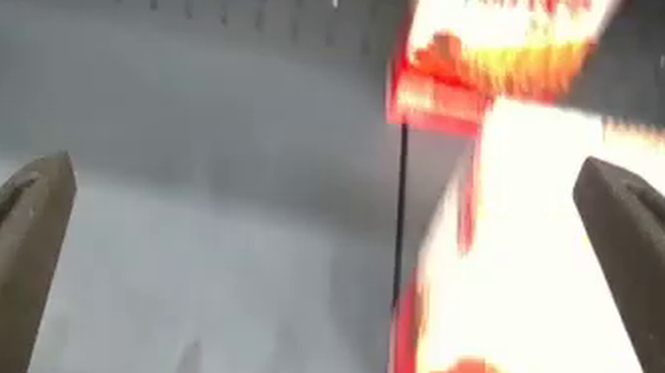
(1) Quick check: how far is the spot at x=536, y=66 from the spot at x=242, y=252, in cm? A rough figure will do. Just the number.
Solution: 21
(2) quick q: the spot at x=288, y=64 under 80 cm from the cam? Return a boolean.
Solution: true
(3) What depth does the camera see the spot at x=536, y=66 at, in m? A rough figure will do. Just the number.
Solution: 0.40
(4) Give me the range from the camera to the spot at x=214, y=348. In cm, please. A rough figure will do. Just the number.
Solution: 29
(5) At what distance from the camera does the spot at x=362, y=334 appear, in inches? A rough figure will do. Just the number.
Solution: 12
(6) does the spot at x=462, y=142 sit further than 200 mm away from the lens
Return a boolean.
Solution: true
